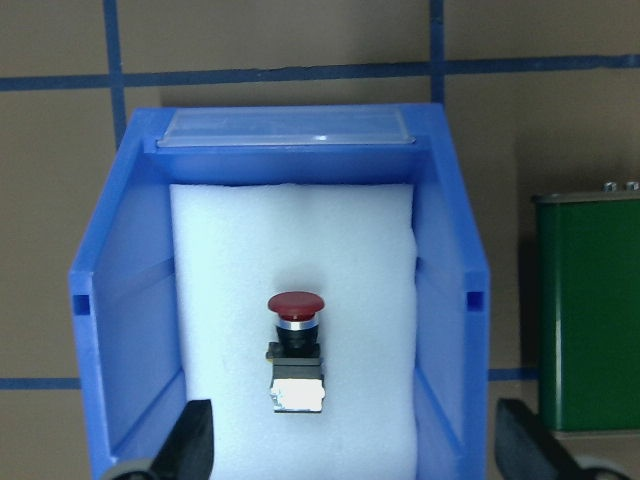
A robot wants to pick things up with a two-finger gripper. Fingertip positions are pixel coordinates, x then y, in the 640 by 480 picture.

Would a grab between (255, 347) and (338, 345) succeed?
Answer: Yes

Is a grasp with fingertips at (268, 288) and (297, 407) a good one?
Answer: No

